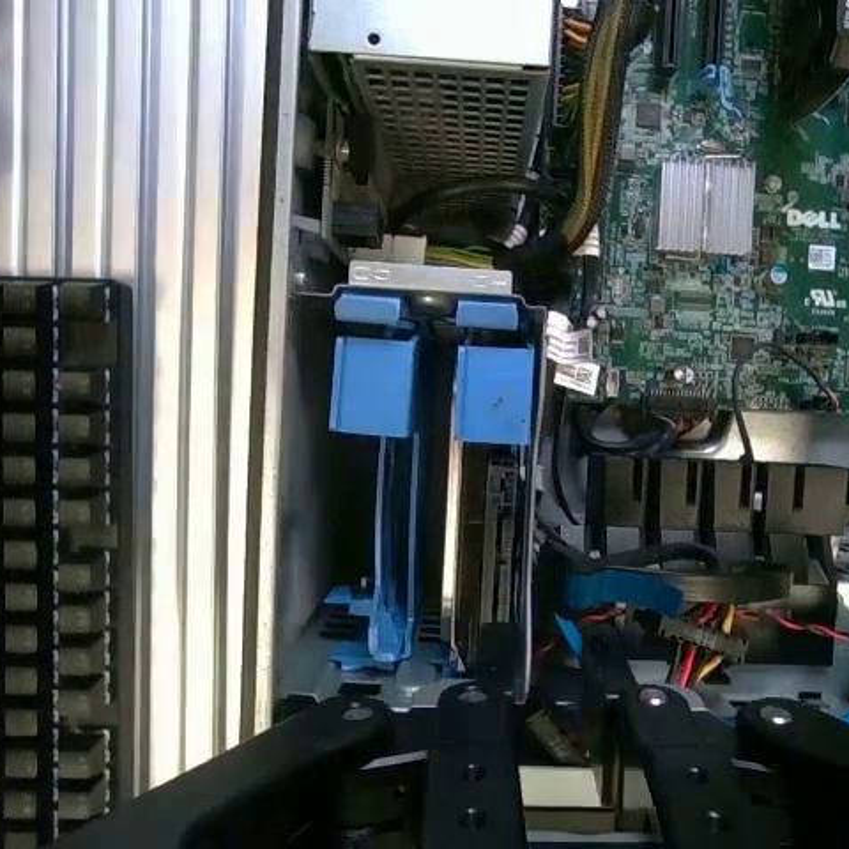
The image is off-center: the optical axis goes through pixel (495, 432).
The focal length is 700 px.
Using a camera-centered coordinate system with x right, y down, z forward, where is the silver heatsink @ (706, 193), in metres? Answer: (0.097, -0.111, 0.321)
